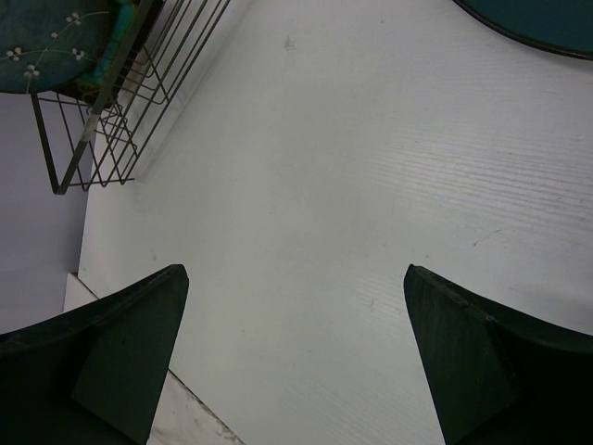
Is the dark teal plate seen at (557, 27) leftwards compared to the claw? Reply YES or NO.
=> NO
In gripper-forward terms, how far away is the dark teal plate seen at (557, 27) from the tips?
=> approximately 14.8 centimeters
